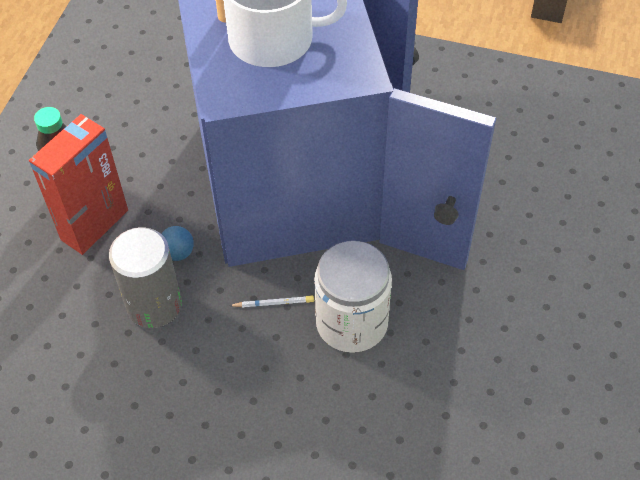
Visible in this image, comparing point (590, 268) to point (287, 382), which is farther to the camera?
point (590, 268)

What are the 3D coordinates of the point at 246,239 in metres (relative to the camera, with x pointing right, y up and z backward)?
(-0.088, 0.001, -1.209)

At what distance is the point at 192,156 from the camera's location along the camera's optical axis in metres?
1.347

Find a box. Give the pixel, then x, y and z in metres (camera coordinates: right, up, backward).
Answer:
(80, 183), at (-0.278, 0.066, -1.179)

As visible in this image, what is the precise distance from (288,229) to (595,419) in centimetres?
41.2

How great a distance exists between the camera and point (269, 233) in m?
1.208

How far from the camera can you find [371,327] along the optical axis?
1.136 m

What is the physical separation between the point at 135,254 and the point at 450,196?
0.354 m

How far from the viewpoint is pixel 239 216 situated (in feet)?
3.830

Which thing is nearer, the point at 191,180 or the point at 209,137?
the point at 209,137

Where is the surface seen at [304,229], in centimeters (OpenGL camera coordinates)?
(-1.9, 1.3, -121.7)

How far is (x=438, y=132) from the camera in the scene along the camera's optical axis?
105.4cm

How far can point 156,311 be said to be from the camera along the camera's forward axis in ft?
3.834

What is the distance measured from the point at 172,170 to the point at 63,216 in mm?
183

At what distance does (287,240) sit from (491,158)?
0.307 m

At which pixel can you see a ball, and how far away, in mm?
(178, 242), 1223 mm

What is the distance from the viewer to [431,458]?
43.61 inches

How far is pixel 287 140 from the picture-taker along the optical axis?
1.074 m

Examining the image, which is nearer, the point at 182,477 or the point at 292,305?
the point at 182,477
